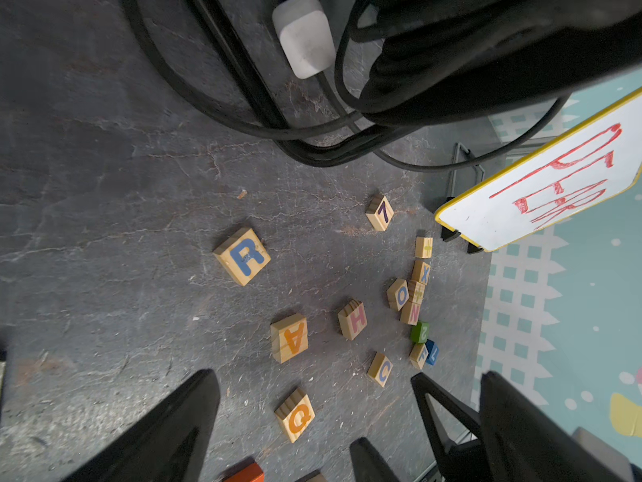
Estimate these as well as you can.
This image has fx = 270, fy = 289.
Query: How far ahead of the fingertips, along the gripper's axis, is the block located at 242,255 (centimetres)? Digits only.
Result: 10.6
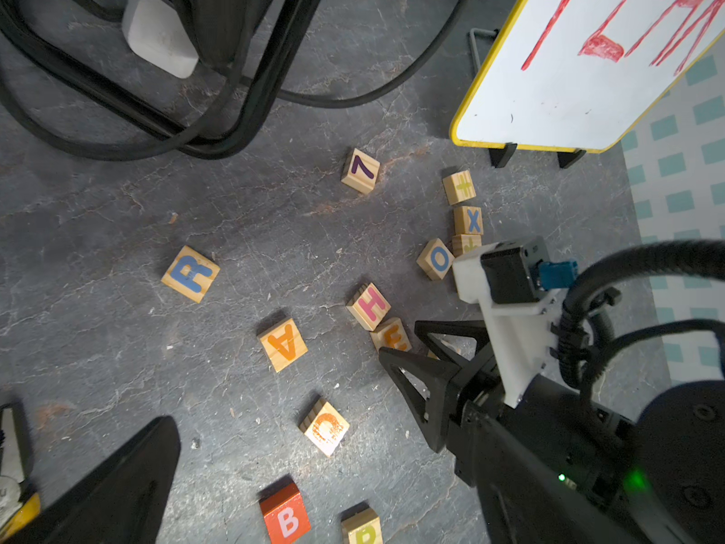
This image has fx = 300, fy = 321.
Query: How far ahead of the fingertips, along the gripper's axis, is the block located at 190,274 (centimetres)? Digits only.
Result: 12.9
